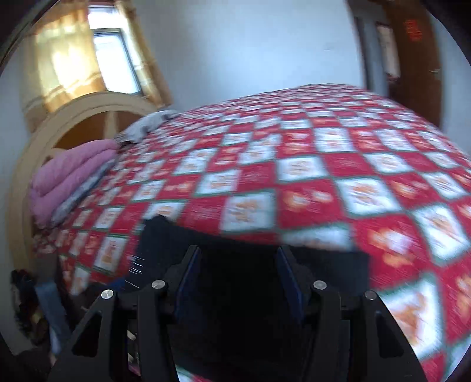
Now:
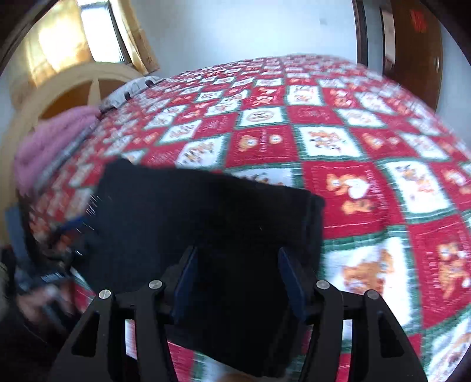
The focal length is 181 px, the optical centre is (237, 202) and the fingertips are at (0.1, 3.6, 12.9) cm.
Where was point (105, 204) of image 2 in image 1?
[149, 264]
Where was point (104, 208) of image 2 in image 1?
[149, 268]
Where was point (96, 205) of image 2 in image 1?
[139, 264]
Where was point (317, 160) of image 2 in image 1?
[361, 218]
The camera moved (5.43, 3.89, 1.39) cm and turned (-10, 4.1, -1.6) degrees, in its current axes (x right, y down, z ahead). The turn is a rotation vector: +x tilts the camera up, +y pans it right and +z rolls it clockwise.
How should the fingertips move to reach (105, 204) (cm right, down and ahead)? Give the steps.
Match in image 1: (149, 264)
Lens distortion: too large to triangulate
Depth ≈ 19.6 cm
Right of the camera ≈ -17.7 cm
Down from the camera ≈ 0.3 cm
Offset = (right, down, depth) − fingertips = (-17.7, 0.3, 19.6) − (0.1, 3.6, 12.9) = (-17.8, -3.3, 6.7) cm
Between the fingers? no
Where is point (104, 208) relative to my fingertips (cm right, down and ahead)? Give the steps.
Match in image 1: (149, 268)
Lens distortion: too large to triangulate
Depth ≈ 19.3 cm
Right of the camera ≈ -17.6 cm
Down from the camera ≈ 0.8 cm
Offset = (right, down, depth) − fingertips = (-17.6, 0.8, 19.3) − (0.1, 3.6, 12.9) = (-17.7, -2.8, 6.4) cm
Between the fingers? no
